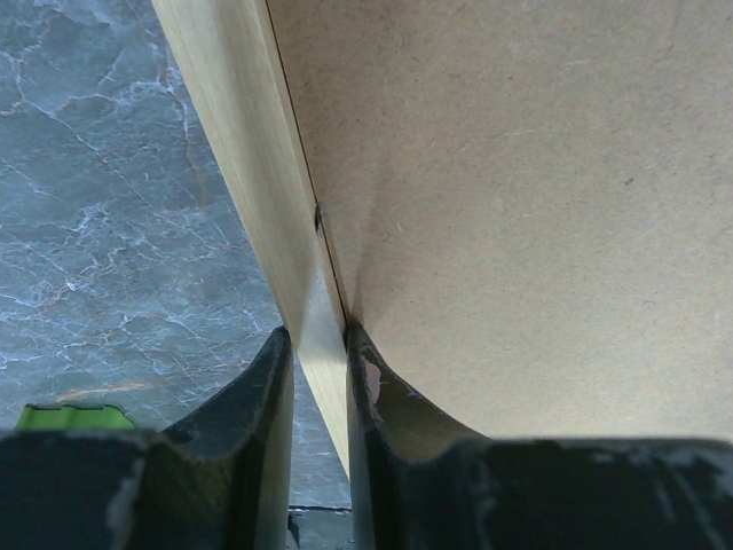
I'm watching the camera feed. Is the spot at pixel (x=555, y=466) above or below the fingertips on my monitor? below
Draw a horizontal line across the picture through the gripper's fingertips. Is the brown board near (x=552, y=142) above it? yes
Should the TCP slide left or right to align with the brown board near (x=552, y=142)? right
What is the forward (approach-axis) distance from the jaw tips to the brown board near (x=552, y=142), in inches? 0.2
